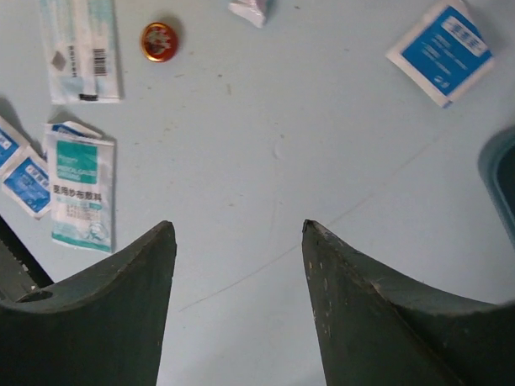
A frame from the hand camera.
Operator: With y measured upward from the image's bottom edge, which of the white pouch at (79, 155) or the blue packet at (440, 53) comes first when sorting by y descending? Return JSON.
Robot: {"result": "the blue packet"}
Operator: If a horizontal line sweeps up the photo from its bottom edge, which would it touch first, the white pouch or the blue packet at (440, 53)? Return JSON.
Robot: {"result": "the white pouch"}
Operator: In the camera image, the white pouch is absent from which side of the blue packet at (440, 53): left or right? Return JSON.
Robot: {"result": "right"}
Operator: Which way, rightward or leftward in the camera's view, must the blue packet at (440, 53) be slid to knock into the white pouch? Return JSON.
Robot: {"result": "leftward"}
